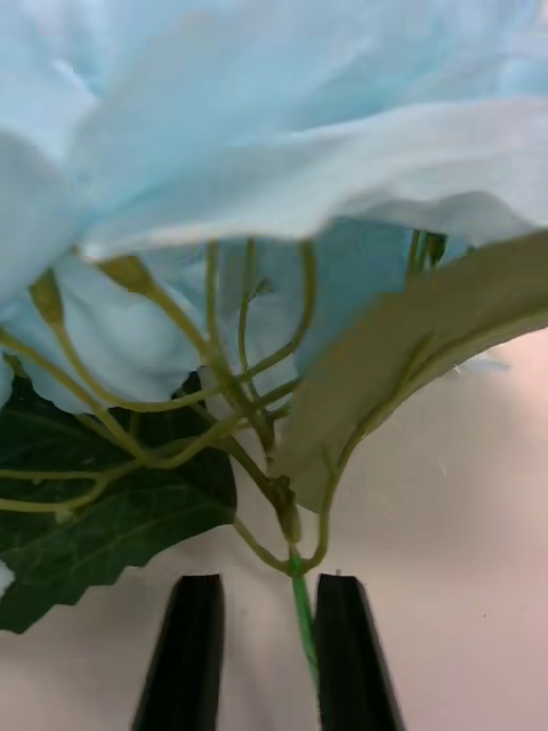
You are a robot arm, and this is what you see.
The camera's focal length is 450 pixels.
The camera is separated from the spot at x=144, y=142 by 0.038 m.
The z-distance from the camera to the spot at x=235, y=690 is 0.119 m.
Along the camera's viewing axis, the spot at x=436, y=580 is 0.140 m out.
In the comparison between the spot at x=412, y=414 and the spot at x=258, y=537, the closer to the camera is the spot at x=258, y=537.
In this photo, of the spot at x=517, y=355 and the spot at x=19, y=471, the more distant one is the spot at x=517, y=355.
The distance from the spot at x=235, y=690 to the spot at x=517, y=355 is 0.142 m.
